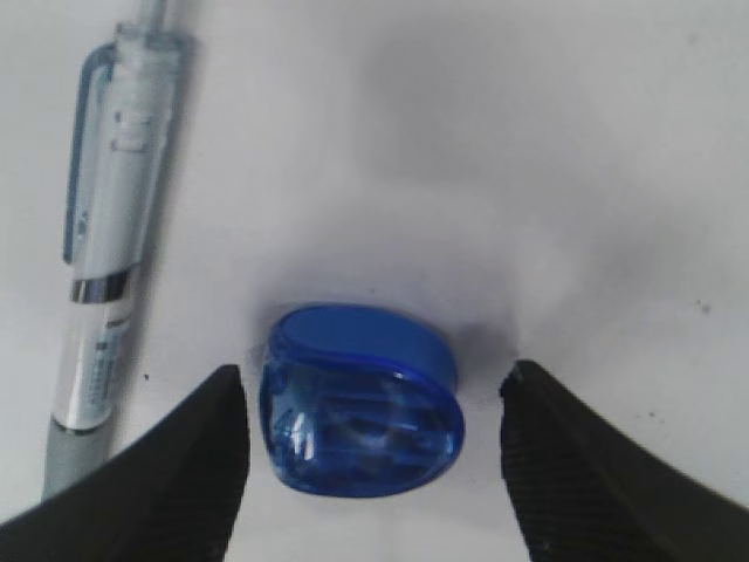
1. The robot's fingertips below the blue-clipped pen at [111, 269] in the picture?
Yes
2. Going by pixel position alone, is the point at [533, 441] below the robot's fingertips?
Yes
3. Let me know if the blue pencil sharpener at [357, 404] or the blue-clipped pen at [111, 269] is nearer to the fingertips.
The blue pencil sharpener
